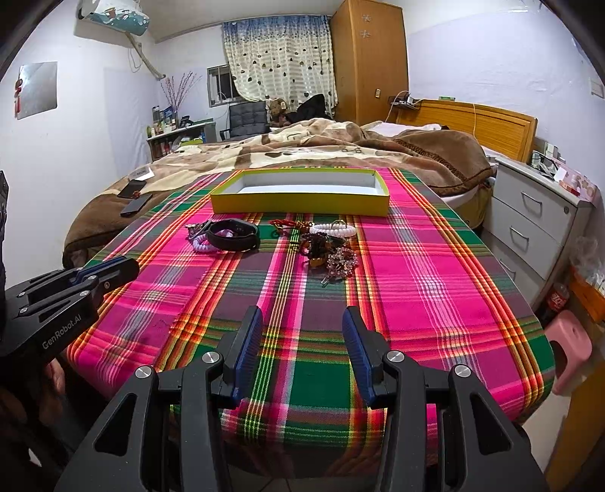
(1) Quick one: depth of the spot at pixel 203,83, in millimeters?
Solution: around 2103 mm
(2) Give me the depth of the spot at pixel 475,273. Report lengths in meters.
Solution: around 0.211 m
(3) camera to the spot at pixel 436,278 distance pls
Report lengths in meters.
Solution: around 0.211 m
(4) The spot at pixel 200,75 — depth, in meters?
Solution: around 2.036 m
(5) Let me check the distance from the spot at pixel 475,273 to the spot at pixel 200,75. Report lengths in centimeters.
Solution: around 320.4 cm
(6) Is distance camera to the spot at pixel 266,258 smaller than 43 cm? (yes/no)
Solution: yes
